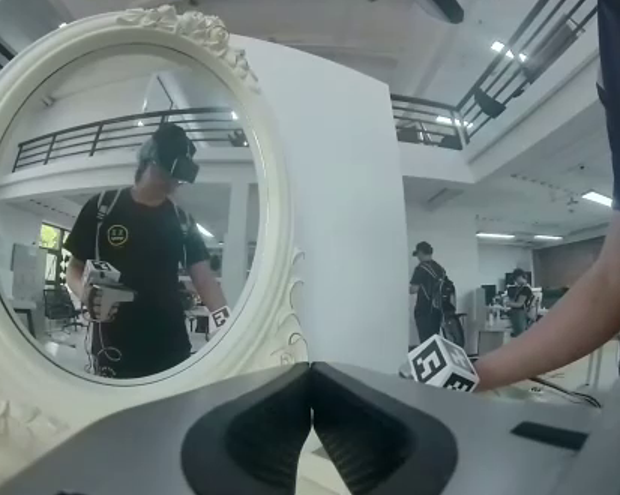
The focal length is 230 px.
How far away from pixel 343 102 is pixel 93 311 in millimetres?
1056

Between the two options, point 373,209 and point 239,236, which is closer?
point 239,236

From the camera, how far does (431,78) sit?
11.866 ft

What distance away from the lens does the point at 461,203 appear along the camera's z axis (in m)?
3.70

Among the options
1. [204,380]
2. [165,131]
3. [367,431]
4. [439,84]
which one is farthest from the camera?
[439,84]

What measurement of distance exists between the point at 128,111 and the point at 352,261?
0.70 m

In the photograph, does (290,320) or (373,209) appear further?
(373,209)

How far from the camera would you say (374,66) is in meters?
3.98

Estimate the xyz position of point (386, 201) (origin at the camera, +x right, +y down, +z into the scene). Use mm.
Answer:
(284, -171, 815)

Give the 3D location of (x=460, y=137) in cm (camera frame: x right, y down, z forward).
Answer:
(230.1, -170.6, 295.8)

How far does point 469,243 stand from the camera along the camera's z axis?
3772mm

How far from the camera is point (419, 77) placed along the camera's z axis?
12.608 feet

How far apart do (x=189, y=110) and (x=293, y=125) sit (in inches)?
20.26

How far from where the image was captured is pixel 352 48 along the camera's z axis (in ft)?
12.48

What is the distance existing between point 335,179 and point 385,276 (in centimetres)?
38.6

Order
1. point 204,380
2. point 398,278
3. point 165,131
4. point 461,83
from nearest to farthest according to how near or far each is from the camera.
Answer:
point 204,380
point 165,131
point 398,278
point 461,83

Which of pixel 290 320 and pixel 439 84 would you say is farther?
pixel 439 84

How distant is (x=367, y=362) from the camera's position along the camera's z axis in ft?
2.28

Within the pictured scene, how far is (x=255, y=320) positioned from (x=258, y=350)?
59 mm

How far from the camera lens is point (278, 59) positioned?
2.959 ft

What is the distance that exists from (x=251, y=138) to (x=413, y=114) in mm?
3615

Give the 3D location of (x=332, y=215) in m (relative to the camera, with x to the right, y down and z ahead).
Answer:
(0.077, -0.110, 0.767)

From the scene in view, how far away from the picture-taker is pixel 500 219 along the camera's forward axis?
3857 millimetres
